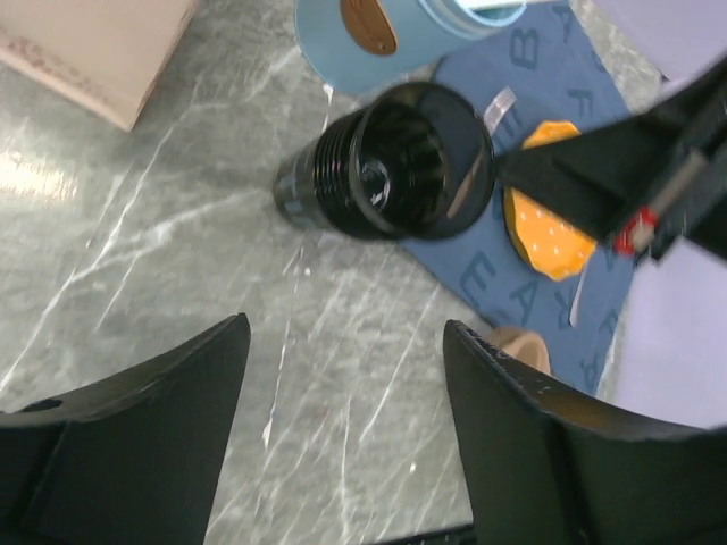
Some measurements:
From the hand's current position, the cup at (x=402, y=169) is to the right.
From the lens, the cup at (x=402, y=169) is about 12.5 in away.
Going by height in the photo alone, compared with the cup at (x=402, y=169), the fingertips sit lower.
